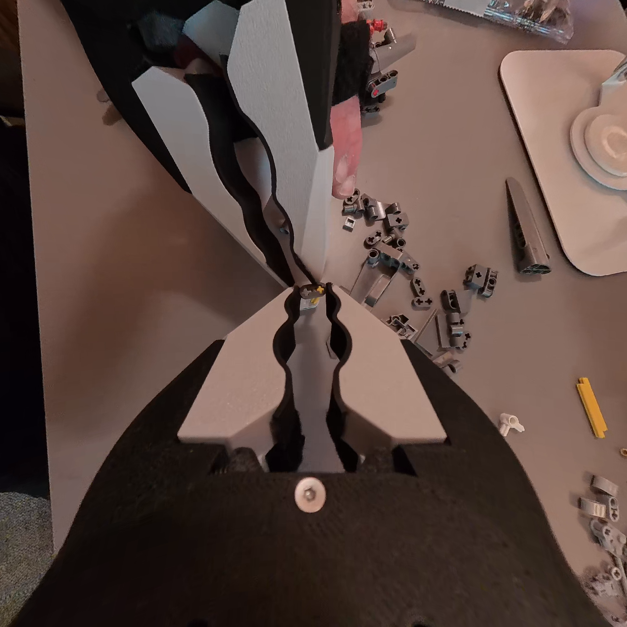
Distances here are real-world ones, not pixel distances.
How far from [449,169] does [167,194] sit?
0.22 metres

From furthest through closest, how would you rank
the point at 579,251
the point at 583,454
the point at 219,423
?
the point at 579,251
the point at 583,454
the point at 219,423

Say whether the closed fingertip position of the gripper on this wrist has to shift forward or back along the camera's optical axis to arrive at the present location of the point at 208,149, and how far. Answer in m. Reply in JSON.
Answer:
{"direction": "back", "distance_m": 0.047}

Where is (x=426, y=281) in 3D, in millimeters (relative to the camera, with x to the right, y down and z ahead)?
(87, -25, 201)

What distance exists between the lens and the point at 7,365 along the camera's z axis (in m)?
0.22

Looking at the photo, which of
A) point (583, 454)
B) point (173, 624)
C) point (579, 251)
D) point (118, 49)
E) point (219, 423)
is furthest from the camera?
point (579, 251)

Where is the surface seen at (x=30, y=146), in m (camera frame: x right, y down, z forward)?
(-0.189, -0.112, 0.175)

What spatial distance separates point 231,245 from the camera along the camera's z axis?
184 millimetres

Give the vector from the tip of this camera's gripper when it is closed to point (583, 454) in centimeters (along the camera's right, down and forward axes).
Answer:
(19.7, 11.9, 4.1)

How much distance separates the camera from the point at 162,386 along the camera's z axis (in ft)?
0.53

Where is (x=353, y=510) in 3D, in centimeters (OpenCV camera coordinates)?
(0.7, 3.5, 4.7)

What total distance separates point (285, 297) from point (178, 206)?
0.407 ft

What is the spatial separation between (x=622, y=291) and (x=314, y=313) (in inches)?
10.52

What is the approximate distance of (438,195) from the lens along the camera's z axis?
0.708 ft

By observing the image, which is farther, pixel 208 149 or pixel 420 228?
pixel 420 228

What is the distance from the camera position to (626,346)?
0.706 feet

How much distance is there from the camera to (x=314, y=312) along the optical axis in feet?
0.60

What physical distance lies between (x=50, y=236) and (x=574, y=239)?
0.39 meters

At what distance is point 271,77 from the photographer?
85 mm

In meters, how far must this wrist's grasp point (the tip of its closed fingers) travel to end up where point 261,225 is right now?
0.04

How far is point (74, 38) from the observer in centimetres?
19.3

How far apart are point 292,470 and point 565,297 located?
0.825ft

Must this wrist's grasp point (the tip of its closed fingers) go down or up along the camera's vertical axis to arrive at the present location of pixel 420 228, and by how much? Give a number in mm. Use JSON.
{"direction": "up", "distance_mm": 53}

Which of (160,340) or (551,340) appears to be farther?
(551,340)

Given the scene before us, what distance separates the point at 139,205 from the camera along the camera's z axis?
179mm

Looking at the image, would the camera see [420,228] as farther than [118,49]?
Yes

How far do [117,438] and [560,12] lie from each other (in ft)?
1.70
